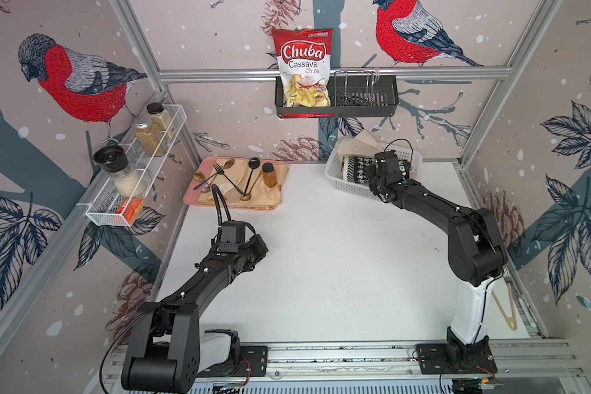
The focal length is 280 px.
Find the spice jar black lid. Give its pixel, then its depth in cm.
(159, 117), 81.7 cm
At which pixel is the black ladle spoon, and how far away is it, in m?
(254, 163), 1.216 m
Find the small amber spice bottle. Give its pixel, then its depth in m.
(270, 180), 1.099 m
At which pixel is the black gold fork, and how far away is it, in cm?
(217, 168), 120.2 cm
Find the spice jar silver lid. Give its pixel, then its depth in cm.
(150, 137), 76.3 cm
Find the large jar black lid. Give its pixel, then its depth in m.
(112, 159), 0.647 m
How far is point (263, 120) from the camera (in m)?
1.133
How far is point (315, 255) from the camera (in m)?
0.948
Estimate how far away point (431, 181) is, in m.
1.156
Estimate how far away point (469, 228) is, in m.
0.532
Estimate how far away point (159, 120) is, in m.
0.817
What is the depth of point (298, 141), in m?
1.208
